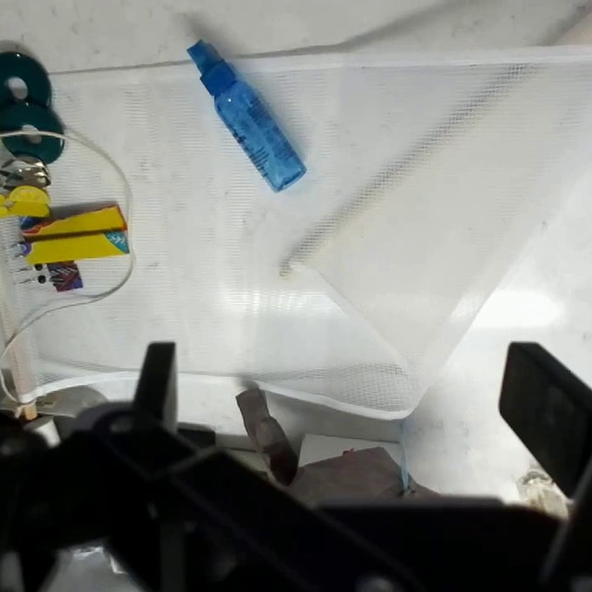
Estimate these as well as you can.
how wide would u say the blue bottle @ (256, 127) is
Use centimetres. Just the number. 3.5
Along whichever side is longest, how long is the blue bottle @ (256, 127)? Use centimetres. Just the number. 12.5
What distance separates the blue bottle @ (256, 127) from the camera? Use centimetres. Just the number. 44.9
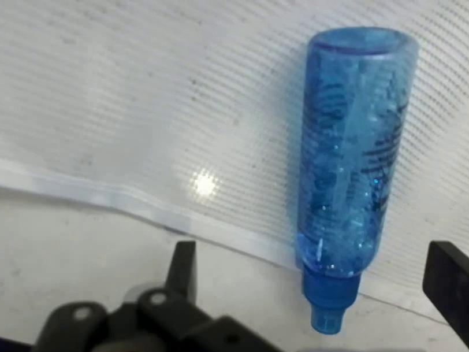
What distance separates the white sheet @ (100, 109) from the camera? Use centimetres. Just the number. 13.8
